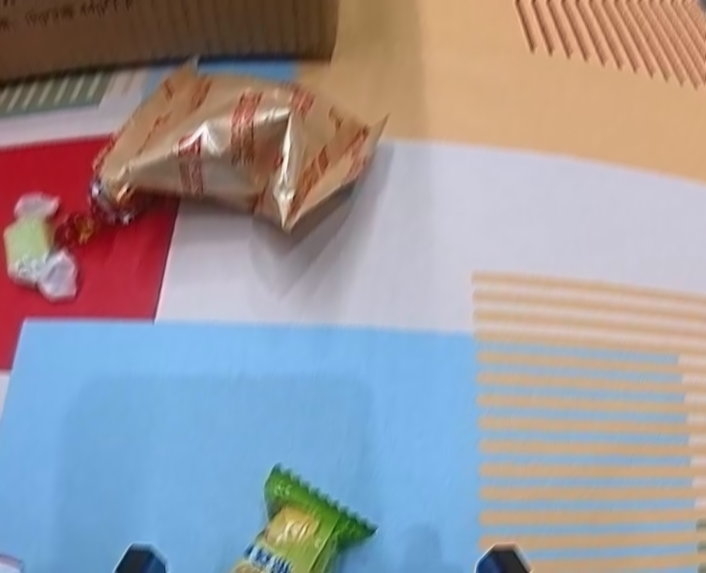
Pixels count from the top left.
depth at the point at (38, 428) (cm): 16
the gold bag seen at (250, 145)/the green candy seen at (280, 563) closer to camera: green candy
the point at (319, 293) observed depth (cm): 19
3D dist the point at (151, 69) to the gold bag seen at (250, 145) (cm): 11
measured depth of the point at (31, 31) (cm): 22
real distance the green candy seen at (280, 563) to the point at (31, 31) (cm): 23
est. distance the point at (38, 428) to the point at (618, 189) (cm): 22
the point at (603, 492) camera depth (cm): 16
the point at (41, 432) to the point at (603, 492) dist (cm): 17
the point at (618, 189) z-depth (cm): 22
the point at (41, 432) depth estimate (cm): 16
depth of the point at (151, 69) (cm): 24
